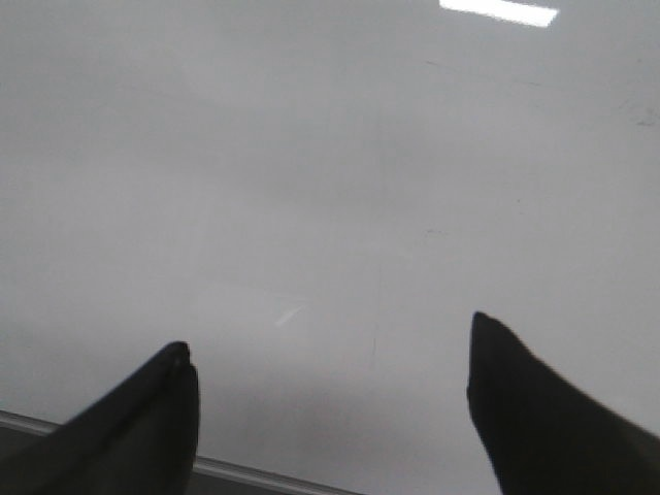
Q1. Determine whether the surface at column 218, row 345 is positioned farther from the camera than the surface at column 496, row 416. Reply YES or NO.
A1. YES

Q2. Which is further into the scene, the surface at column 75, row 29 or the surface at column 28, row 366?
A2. The surface at column 28, row 366 lies farther out.

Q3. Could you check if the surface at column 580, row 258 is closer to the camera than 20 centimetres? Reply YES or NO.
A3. NO

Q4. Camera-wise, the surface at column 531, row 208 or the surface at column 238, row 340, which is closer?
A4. The surface at column 531, row 208, I think.

